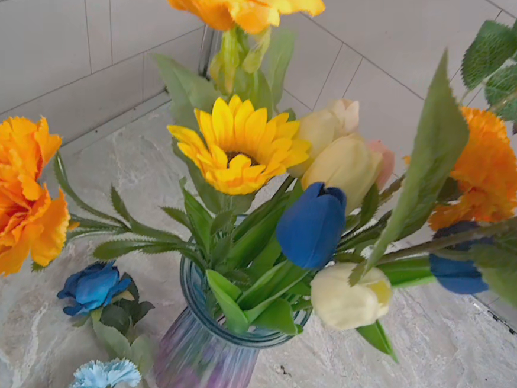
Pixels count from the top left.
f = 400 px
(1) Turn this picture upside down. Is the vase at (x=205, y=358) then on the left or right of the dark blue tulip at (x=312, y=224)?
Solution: right
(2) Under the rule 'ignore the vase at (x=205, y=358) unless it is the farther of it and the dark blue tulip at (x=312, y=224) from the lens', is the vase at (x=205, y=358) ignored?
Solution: no
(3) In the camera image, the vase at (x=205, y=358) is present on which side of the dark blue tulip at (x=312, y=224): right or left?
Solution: left
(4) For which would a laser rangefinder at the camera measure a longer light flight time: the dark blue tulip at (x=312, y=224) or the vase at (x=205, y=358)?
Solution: the vase
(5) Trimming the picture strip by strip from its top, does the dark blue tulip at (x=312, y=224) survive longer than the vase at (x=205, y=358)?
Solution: no
